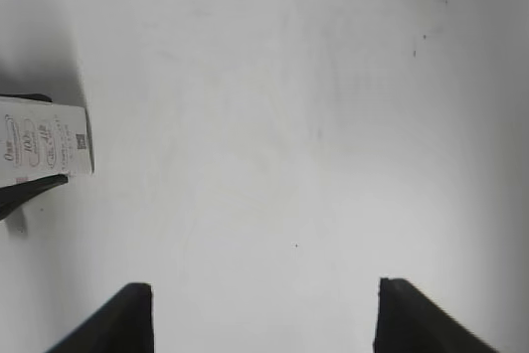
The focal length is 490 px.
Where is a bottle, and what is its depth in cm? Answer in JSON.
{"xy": [7, 141], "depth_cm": 30.0}
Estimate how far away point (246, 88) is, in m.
0.331
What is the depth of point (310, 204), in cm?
33.3
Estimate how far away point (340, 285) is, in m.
0.338
